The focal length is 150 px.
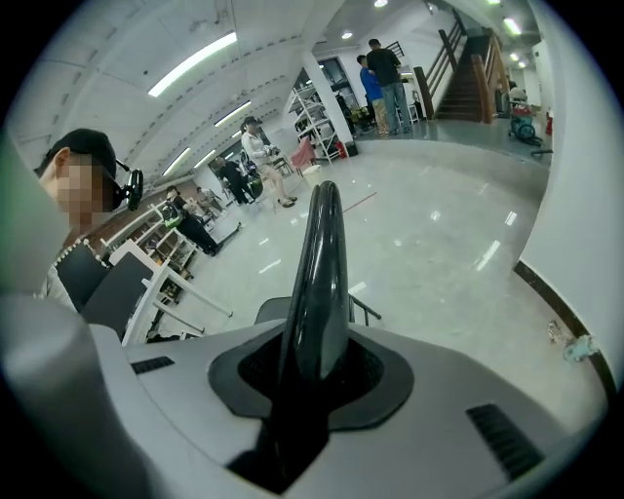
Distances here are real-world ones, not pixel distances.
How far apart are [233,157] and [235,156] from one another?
78 mm

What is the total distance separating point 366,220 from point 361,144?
2589 mm

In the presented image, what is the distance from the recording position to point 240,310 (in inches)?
49.86

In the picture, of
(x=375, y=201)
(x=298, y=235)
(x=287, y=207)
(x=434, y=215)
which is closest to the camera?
(x=434, y=215)

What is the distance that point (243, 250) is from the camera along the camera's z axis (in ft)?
7.026

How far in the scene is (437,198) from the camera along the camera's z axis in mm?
1094

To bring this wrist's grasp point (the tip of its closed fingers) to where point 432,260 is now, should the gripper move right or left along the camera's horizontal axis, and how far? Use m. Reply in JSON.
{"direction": "right", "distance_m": 0.749}

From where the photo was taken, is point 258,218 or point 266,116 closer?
point 258,218

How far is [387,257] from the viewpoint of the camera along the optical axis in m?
0.962

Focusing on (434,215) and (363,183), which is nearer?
(434,215)

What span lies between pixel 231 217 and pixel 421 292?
3.318 metres

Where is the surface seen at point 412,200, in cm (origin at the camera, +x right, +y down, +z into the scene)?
(95.0, -46.1, 123.0)

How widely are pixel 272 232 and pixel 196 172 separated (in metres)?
4.613

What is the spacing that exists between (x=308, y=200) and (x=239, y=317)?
6.195 ft

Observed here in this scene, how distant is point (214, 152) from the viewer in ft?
12.709

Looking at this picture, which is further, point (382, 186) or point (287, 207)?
point (287, 207)

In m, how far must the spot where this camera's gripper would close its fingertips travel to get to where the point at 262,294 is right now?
1.308

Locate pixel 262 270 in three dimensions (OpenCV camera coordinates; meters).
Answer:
(-0.549, 0.239, 1.539)

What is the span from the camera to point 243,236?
8.524ft

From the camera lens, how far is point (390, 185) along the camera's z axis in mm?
1567

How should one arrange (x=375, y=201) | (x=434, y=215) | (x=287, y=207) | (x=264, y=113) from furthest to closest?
(x=264, y=113) > (x=287, y=207) > (x=375, y=201) > (x=434, y=215)

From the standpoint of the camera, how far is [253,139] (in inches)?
73.04

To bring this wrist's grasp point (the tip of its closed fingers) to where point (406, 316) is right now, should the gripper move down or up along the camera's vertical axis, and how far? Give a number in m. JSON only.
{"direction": "down", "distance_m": 0.302}

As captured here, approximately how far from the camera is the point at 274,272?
1.421 meters

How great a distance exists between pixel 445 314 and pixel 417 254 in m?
0.417

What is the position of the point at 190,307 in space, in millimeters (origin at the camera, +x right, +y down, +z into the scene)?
(-1868, 900, 1777)

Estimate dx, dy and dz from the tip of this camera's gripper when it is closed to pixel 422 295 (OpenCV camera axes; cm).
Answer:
(60.3, 20.7, 57.8)
